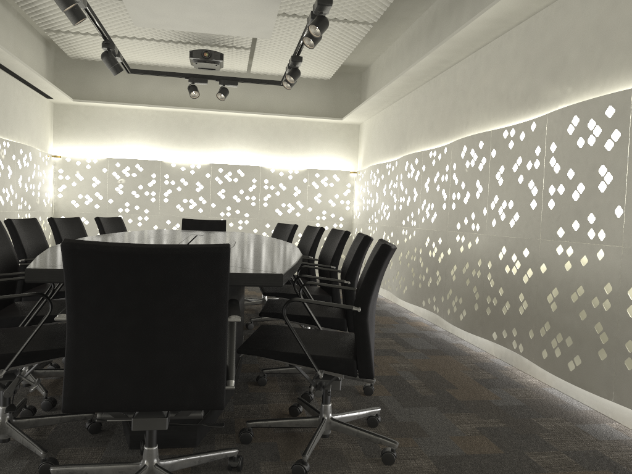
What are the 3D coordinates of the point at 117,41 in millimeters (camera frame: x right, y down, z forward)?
(-1988, -1957, 5483)

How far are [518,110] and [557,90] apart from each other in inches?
15.3

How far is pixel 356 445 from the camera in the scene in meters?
2.01

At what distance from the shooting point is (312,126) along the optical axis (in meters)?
6.96

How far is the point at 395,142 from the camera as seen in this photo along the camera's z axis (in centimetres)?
556

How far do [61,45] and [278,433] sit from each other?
516 centimetres

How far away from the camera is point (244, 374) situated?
2828 millimetres

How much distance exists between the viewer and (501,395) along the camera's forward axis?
265 cm

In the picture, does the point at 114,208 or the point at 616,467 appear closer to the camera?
the point at 616,467

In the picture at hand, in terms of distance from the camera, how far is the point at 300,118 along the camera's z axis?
6786mm

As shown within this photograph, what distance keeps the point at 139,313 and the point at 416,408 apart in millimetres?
1477

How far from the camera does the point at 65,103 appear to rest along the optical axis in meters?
6.38

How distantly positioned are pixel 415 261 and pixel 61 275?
11.5 feet

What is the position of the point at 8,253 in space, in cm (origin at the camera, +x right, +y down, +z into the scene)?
(-141, 8, 252)

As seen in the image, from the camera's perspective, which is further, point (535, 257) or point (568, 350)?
point (535, 257)

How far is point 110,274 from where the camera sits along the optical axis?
4.48ft

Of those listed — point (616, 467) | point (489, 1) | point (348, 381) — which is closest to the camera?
point (616, 467)

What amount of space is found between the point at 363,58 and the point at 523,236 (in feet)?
13.1

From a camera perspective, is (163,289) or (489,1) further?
(489,1)

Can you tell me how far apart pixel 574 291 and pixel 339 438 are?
134 cm

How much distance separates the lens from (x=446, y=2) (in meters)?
4.37

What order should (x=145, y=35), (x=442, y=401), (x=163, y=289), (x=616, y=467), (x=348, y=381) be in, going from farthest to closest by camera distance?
(x=145, y=35) > (x=348, y=381) > (x=442, y=401) > (x=616, y=467) > (x=163, y=289)

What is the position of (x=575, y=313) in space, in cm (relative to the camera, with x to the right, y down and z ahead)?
(121, 36, 255)
